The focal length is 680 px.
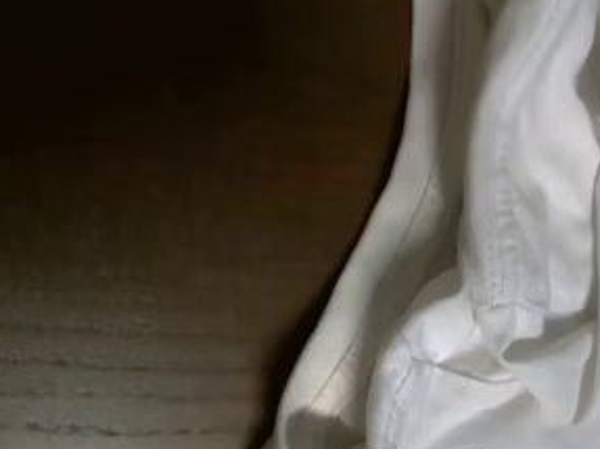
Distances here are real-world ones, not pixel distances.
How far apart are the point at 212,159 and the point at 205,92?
0.052ft

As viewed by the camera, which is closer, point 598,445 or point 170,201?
point 170,201

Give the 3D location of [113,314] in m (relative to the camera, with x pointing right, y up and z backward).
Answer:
(-0.042, -0.021, -0.169)

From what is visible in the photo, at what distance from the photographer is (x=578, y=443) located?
18.7cm

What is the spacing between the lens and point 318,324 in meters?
0.183

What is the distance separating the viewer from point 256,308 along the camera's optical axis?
0.586ft

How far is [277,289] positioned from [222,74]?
0.055 meters

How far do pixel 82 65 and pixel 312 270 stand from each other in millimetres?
72

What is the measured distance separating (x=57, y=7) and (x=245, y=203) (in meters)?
0.058

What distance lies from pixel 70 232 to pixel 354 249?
0.225 feet

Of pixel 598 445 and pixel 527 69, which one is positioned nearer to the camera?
pixel 527 69

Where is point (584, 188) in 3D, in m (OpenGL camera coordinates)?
(0.077, 0.010, -0.175)

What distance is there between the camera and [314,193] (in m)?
0.180

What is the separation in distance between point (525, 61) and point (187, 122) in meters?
0.084

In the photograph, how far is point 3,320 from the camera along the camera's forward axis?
0.162 meters

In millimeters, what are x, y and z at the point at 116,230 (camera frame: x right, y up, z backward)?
(-41, -2, -167)

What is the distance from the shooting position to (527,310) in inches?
6.73

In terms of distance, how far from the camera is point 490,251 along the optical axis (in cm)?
16.6

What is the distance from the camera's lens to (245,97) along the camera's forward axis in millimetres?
173

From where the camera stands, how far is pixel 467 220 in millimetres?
167

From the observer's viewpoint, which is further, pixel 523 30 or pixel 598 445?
pixel 598 445
